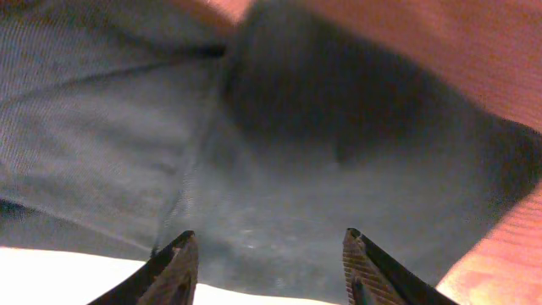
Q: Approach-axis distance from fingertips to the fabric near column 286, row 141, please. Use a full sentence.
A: Along the tool axis, the fabric near column 286, row 141 sits beyond the tool tip by 0.083 m.
